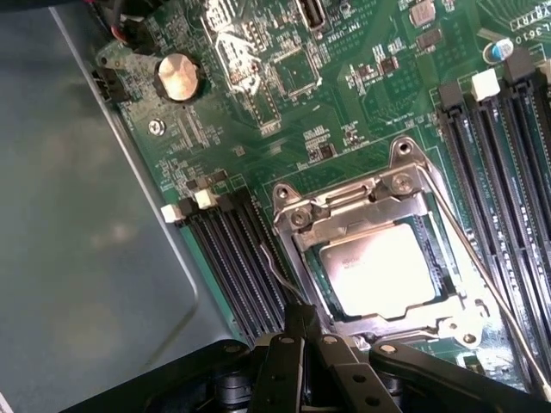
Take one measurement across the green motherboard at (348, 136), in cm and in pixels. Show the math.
Physical span ≈ 17.9 cm
Edge pixels: (132, 136), (545, 136)
Span in pixels = 545 - 132 = 413 px
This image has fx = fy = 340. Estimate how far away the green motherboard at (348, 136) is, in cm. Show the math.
Depth = focal length * physical span / span in pixels = 340 * 17.9 / 413 = 14.7 cm
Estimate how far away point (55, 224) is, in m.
0.126
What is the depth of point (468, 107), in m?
0.125
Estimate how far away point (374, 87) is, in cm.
13.5
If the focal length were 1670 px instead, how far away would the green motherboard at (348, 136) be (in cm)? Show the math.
Depth = focal length * physical span / span in pixels = 1670 * 17.9 / 413 = 72.4 cm
